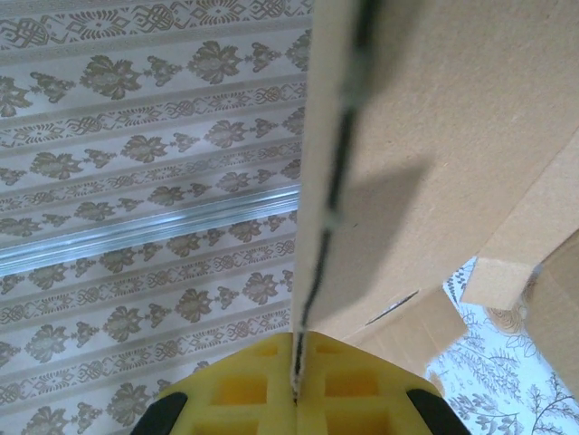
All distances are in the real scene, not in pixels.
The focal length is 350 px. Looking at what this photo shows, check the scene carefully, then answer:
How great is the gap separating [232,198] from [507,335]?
0.59 m

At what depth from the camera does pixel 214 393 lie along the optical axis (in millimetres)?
65

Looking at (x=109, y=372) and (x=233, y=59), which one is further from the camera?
(x=109, y=372)

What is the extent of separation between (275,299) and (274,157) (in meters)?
0.28

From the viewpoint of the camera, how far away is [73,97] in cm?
45.8

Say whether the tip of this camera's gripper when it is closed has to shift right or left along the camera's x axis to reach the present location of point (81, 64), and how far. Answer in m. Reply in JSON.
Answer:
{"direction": "left", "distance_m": 0.257}

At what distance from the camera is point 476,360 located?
1.044ft

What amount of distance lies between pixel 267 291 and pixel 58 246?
43.4cm

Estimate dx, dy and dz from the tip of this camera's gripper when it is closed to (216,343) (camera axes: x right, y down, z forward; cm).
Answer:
(-14.4, 20.3, 57.1)

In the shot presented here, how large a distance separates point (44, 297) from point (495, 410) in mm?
764

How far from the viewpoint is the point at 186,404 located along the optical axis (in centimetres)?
6.0

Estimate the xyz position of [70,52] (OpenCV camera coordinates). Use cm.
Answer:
(-25.8, -19.2, 40.6)

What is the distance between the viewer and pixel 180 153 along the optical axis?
0.61 metres

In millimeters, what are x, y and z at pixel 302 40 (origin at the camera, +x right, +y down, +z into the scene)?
(14, -242, 481)

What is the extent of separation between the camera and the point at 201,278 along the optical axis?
2.365ft

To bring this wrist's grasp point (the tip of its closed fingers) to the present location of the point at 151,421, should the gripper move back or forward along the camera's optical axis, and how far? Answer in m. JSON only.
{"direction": "back", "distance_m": 0.038}

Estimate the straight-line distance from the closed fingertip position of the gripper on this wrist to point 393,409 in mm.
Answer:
38

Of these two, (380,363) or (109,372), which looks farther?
(109,372)

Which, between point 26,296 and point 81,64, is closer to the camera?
point 81,64

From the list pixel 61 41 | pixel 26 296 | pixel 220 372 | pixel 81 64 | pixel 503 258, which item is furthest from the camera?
pixel 26 296

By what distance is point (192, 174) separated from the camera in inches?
26.21

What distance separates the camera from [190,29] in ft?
1.39

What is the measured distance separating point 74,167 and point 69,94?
5.90 inches

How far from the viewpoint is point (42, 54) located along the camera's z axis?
0.40 m

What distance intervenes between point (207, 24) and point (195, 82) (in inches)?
3.44

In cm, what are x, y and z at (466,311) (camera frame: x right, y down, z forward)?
(15.7, 8.5, 31.6)

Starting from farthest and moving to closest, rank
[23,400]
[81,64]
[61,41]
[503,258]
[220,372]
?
[23,400]
[81,64]
[61,41]
[503,258]
[220,372]
